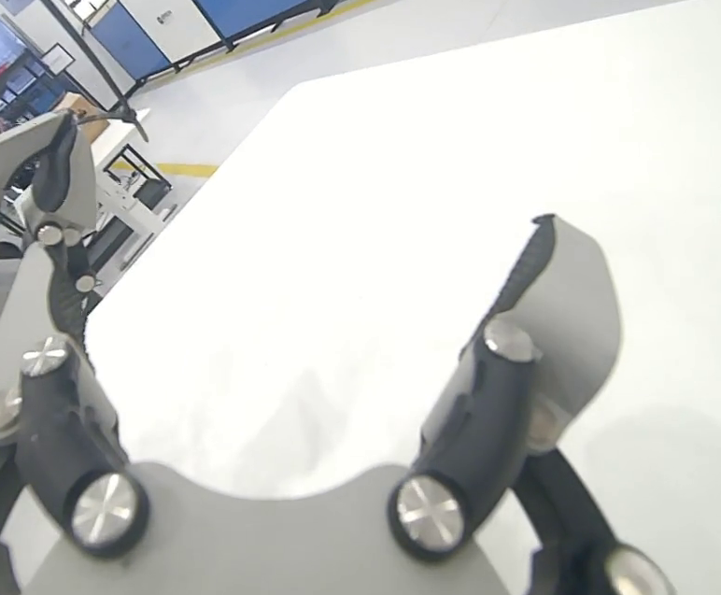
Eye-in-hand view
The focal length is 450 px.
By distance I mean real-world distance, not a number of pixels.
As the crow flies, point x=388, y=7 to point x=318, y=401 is 2498 millimetres.
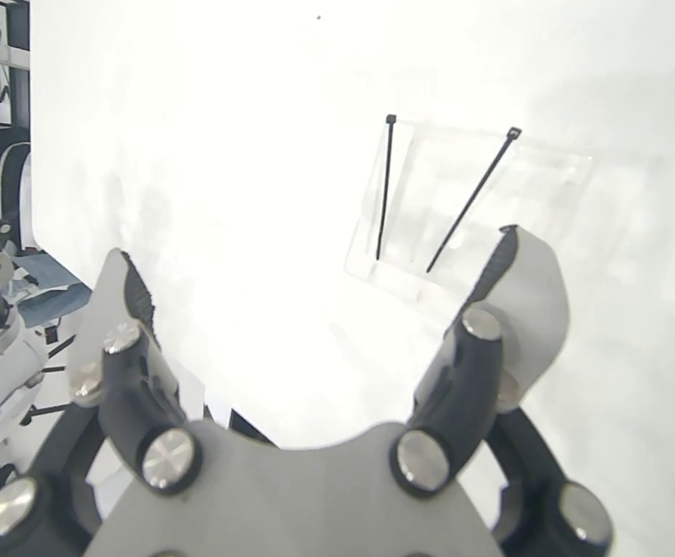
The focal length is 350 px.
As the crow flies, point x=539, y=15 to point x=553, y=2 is 7 millimetres.
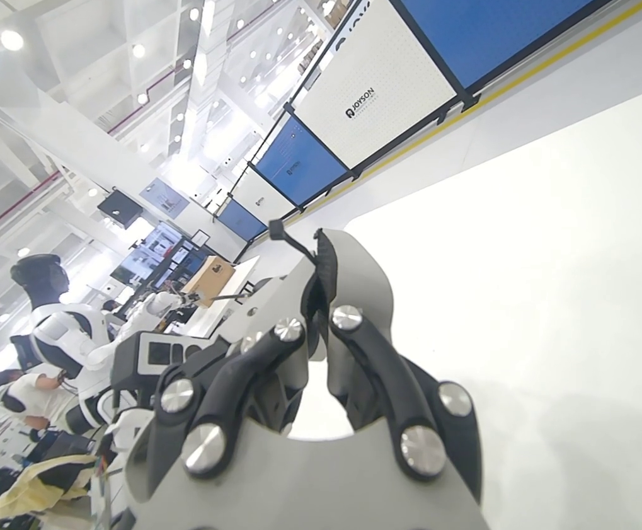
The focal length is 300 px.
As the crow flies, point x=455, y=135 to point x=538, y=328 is 2127 millimetres.
